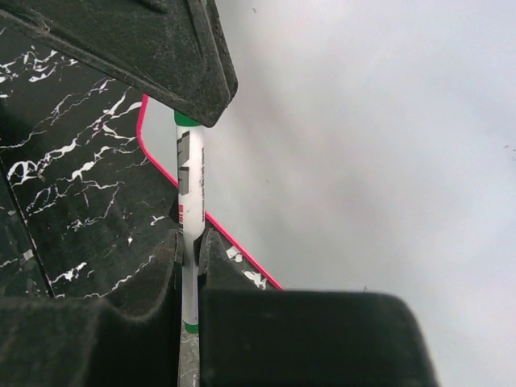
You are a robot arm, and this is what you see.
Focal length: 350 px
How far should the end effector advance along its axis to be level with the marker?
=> Approx. 13 millimetres.
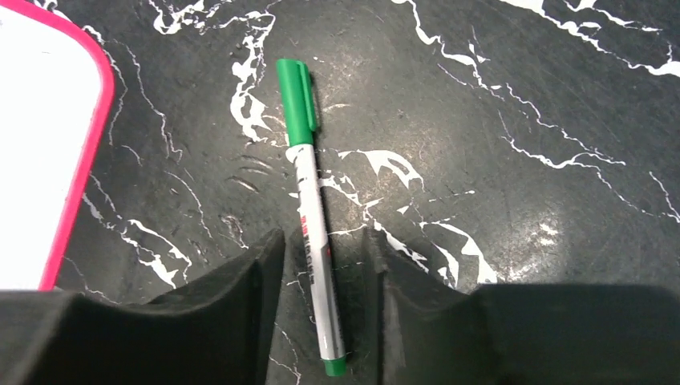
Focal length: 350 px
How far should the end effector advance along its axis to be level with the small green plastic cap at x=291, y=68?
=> Approx. 59 millimetres.
